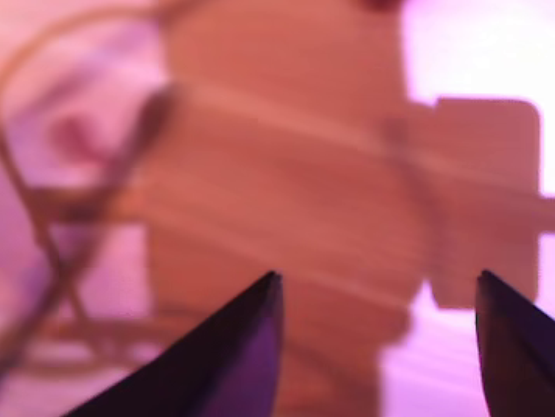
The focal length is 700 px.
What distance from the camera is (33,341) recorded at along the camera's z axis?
247mm

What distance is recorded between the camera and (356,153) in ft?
0.692

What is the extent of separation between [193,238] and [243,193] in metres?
0.022

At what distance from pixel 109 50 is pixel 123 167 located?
3.6 cm

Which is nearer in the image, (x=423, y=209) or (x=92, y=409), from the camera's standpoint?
(x=92, y=409)

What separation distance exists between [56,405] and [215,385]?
0.569 ft

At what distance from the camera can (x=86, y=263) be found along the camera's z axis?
9.33 inches

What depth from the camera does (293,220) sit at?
22.0 cm

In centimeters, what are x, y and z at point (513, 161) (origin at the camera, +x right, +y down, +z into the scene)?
(7.0, -1.4, 20.2)

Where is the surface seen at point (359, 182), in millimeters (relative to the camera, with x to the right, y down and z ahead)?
(25, -8, 213)

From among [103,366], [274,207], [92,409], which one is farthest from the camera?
[103,366]

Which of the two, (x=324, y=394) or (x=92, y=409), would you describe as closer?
(x=92, y=409)

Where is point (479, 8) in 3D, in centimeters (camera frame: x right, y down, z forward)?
(5.8, -5.7, 19.4)

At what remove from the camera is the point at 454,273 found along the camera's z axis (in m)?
0.213

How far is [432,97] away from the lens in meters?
0.202

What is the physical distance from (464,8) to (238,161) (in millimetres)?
82

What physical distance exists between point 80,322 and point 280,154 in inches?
3.41

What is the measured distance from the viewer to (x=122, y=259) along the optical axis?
23.4 cm

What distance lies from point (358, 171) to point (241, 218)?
0.130 feet

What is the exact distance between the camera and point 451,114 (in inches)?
7.96

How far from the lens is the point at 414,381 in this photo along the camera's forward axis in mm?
224

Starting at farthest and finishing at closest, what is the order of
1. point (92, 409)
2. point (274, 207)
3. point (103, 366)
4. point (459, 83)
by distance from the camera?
point (103, 366)
point (274, 207)
point (459, 83)
point (92, 409)
